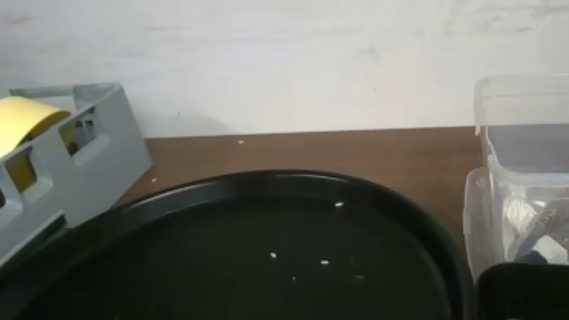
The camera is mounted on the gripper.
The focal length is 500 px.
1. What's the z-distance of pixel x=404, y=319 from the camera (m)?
0.324m.
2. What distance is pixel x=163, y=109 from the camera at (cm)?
69.4cm.
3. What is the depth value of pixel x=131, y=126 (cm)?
60.5cm.
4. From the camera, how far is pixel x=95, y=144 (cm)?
54.4cm.
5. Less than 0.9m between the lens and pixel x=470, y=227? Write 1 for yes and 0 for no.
1
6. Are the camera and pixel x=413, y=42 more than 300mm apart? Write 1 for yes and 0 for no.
1
